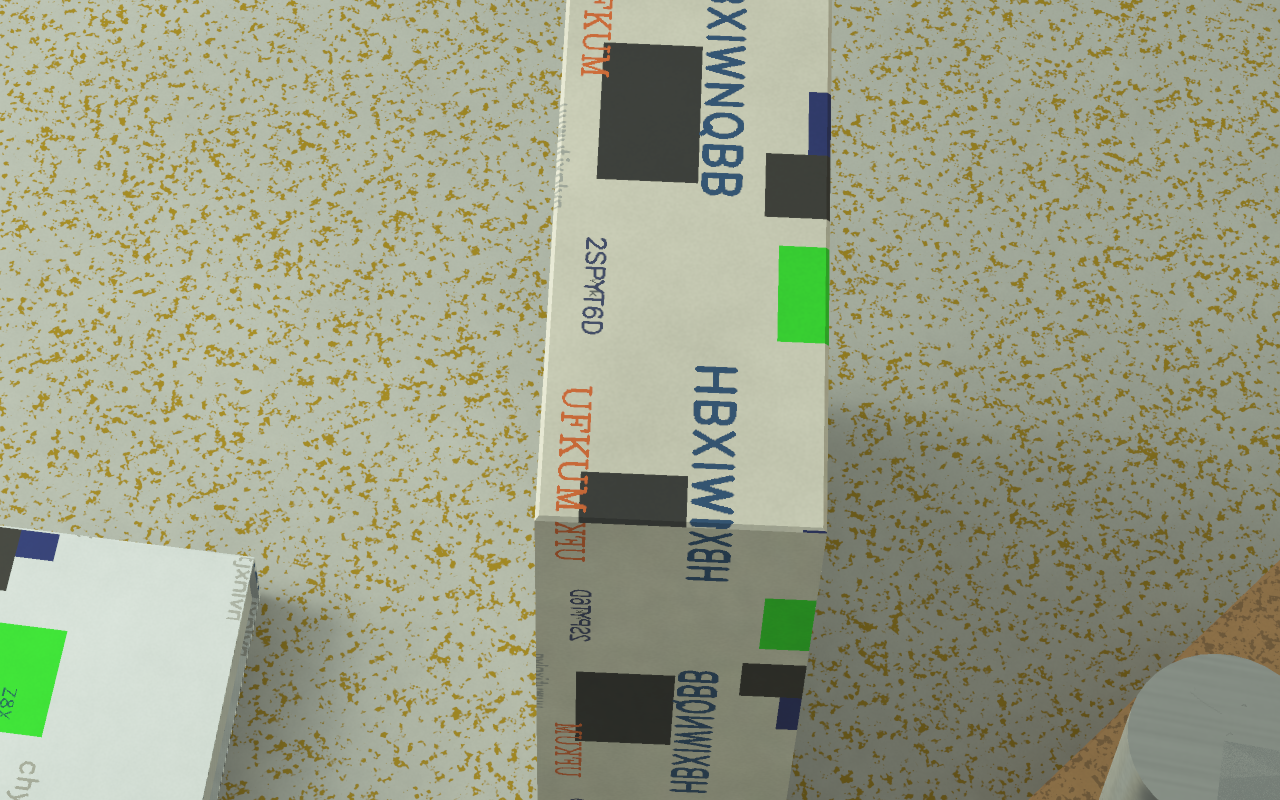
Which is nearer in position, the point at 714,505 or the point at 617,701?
the point at 714,505

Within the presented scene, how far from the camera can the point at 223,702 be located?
35.44 inches

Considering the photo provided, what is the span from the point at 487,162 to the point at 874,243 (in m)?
0.12

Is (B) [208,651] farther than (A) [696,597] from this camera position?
Yes

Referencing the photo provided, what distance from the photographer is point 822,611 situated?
94.5 cm

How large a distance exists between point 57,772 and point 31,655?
3.7cm

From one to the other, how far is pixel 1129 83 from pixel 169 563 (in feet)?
1.14

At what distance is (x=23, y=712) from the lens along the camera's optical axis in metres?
0.90

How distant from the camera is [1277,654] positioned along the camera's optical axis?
875mm

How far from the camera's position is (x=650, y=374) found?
0.64 meters

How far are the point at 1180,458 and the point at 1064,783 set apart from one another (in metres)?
0.15

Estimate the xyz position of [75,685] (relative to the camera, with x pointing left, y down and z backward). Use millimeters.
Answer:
(156, 79, -901)

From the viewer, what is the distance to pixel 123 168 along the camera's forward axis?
1.02m

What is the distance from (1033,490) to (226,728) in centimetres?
24.7

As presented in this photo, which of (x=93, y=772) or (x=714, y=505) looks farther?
(x=93, y=772)

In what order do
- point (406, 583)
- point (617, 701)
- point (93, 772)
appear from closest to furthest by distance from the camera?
1. point (617, 701)
2. point (93, 772)
3. point (406, 583)

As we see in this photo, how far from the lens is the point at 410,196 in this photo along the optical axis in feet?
3.33

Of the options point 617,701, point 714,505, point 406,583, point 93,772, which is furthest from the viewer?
point 406,583

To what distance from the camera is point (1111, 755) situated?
2.817ft

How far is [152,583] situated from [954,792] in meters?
0.23

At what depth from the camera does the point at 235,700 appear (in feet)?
3.03

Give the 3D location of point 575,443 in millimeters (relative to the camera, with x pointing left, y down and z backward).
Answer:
(12, 8, -631)

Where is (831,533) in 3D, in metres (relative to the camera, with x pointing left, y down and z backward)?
(-0.056, 0.039, -0.958)
